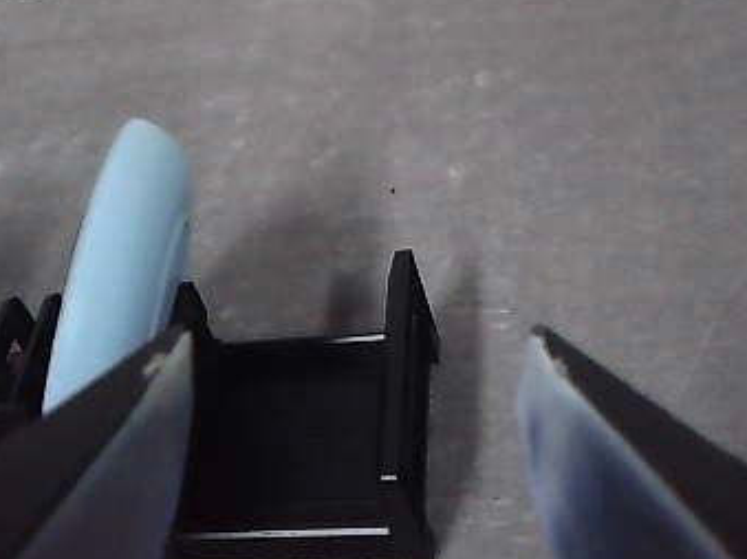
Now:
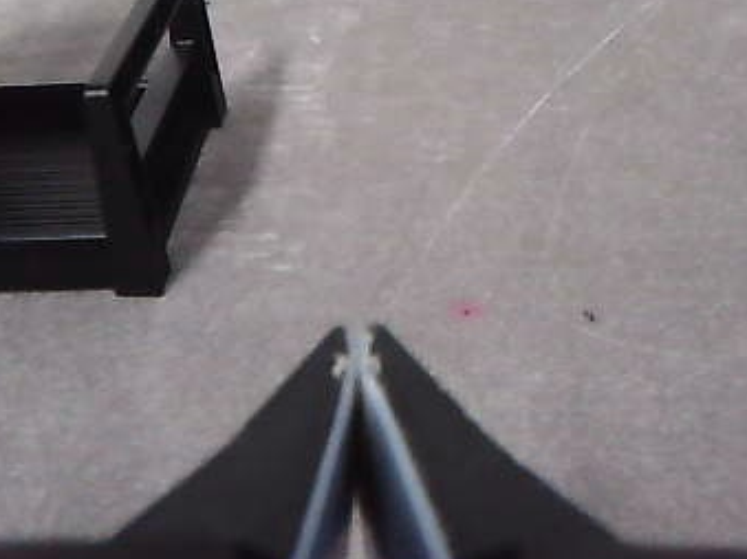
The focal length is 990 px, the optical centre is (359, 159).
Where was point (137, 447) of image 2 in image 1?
out of view
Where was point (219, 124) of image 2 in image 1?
[437, 360]
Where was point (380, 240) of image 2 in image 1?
hidden
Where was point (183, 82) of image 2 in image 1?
[417, 363]
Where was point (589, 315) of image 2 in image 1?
out of view
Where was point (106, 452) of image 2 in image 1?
out of view
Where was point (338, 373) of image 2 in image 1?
on the gripper
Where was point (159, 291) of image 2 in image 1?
out of view
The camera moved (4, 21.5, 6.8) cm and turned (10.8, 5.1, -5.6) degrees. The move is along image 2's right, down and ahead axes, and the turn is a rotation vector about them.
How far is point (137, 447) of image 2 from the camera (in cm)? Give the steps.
Same point in image 1: out of view, so can't triangulate
Depth by eye: about 27.7 cm
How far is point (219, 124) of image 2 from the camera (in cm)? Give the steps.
Same point in image 1: (437, 360)
Lens distortion: small
Corrected for the turn = (437, 360) rotated by (-10.8, -5.1, 5.6) degrees = (320, 566)
Shift in y = 566 - 124 = 442 px
Pixels from centre = 566 - 159 = 407 px
Depth = (focal length * move down - pixels from centre * move ahead) / shift = (990 * 21.5 - 407 * 6.8) / 442 = (21285 - 2767.6) / 442 = 18517.4 / 442 = 41.9 cm
